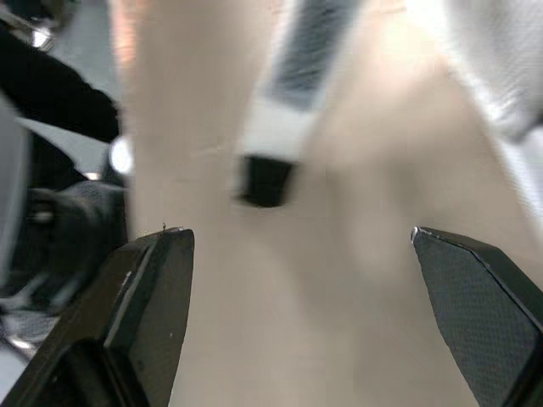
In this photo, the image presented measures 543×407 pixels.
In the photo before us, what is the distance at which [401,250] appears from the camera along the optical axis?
10.2cm

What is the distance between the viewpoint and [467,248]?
7.5 cm

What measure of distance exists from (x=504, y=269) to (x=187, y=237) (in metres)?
0.077

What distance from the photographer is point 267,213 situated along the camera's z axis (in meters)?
0.120

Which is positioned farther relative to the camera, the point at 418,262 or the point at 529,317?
the point at 418,262

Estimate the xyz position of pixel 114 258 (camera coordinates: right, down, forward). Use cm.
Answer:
(-3.6, 1.2, 7.5)

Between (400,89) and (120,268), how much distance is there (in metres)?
0.106

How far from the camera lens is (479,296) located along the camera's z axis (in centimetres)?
7.1

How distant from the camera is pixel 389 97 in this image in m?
0.118

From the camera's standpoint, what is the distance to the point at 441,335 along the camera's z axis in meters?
0.084

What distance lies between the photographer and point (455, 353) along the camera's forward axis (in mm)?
79

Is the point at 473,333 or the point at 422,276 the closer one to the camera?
the point at 473,333

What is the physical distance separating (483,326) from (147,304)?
0.070 meters

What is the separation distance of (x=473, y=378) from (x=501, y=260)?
2.7cm

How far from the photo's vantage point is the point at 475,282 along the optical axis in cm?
7.2

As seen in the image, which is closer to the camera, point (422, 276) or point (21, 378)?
point (21, 378)

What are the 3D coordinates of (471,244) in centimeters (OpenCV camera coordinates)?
(4.7, 1.0, 7.8)

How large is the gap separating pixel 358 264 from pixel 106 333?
73 millimetres

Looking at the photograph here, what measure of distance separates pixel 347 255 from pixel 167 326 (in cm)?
5.9

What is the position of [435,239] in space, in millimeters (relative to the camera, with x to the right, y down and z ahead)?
(44, 10, 88)

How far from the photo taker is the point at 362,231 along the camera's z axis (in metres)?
0.109
